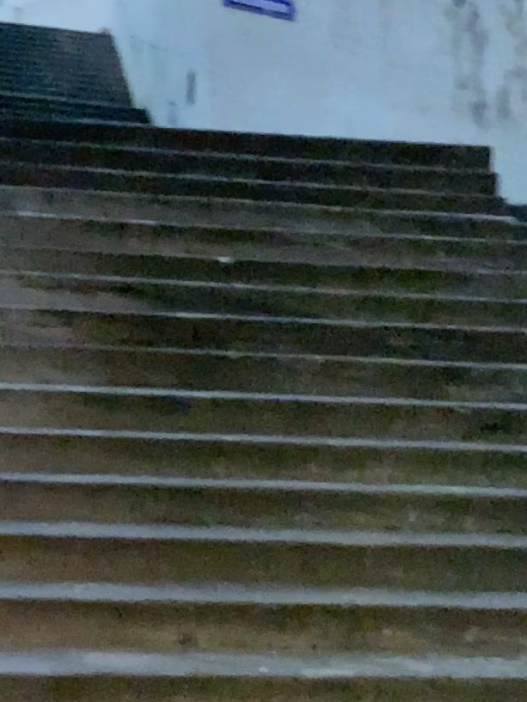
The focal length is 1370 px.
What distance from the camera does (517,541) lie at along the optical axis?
468 centimetres

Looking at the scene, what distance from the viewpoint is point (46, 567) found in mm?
4399

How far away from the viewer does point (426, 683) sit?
13.1 feet

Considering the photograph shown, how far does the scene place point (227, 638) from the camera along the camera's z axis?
13.5ft
